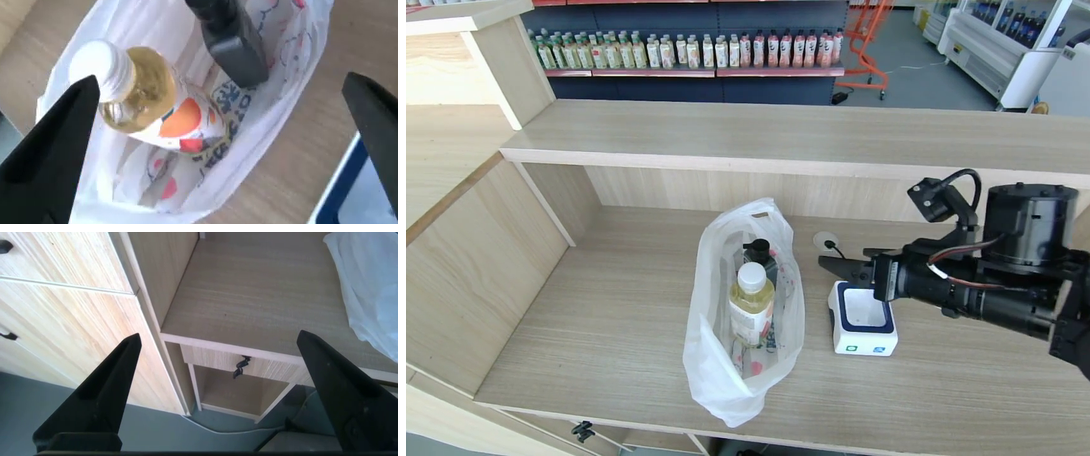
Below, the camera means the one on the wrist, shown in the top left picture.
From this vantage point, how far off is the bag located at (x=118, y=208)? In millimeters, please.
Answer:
307 millimeters.
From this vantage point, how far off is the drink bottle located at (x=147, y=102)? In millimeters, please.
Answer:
219 millimeters.
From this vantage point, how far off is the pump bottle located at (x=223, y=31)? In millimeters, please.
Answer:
261 millimeters.
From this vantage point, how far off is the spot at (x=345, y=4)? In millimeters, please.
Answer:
336 millimeters.
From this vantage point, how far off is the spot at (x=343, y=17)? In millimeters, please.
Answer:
333 millimeters.
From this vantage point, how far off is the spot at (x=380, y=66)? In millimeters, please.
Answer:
303 millimeters.
